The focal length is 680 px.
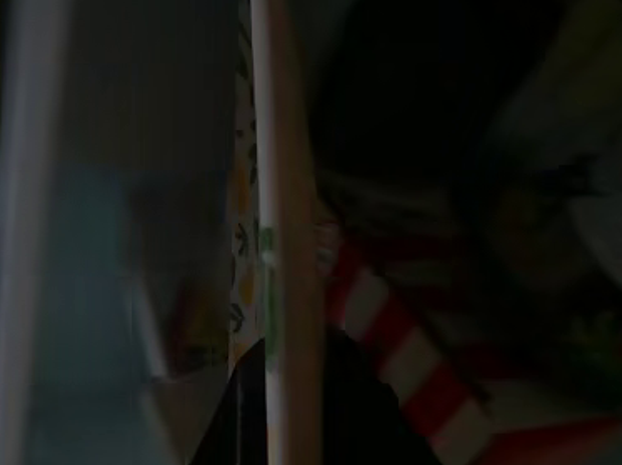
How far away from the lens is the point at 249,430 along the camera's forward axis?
0.074 m

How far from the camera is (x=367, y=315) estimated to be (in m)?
0.203

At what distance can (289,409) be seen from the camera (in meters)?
0.072

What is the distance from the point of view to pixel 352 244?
21.9 centimetres

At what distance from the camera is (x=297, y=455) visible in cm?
7.0

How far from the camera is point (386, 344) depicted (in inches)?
7.73
